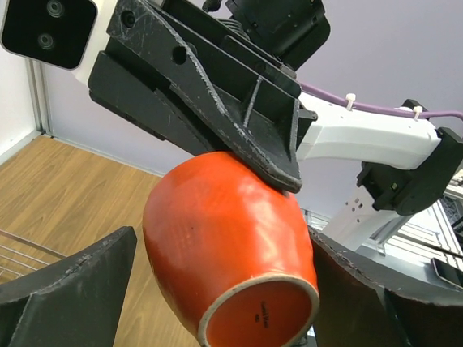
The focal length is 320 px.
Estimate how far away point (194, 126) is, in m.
0.148
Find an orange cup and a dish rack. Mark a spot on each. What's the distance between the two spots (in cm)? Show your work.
Orange cup: pixel (227, 239), depth ≈ 9.3 cm
Dish rack: pixel (6, 257), depth ≈ 60.9 cm
Difference in the image plane ≈ 42.8 cm
Depth difference = 60.9 - 9.3 = 51.6 cm
Distance = sqrt(difference in the image plane^2 + depth difference^2) = sqrt(42.8^2 + 51.6^2) = 67.0 cm
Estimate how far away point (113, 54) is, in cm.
16.3
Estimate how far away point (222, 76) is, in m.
0.165
